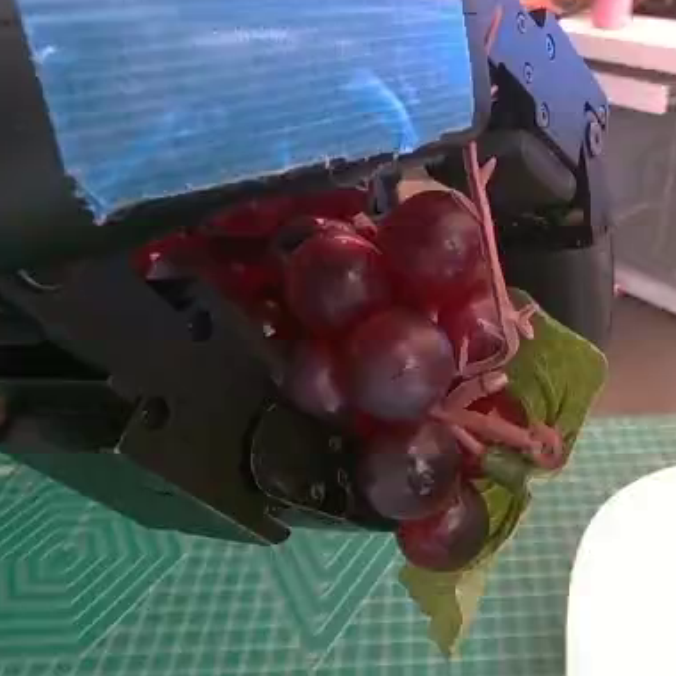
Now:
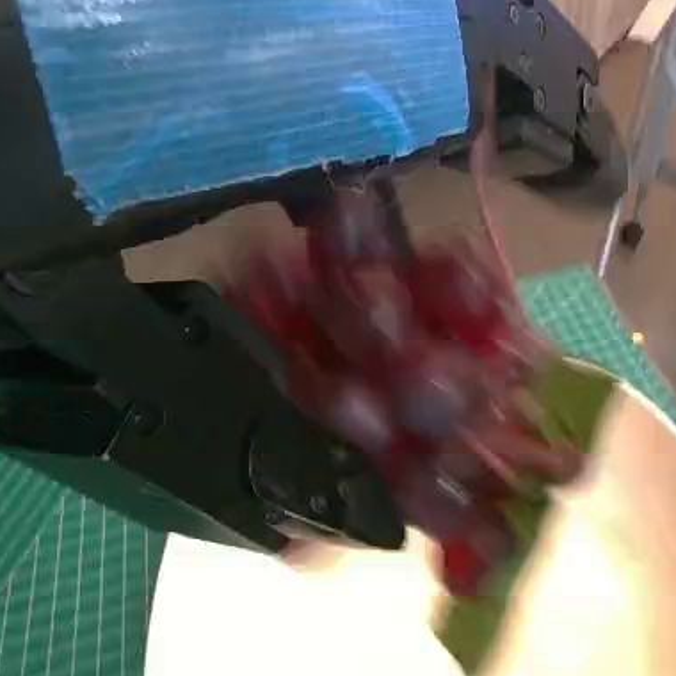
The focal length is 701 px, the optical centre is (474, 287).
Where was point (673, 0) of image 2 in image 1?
out of view
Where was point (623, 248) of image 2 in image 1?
out of view
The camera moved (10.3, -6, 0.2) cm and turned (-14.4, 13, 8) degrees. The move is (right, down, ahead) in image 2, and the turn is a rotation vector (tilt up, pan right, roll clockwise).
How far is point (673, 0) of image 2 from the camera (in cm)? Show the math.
Same point in image 1: out of view, so can't triangulate
Depth ≈ 114.9 cm
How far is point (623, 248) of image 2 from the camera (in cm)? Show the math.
Same point in image 1: out of view, so can't triangulate
Depth ≈ 161.6 cm
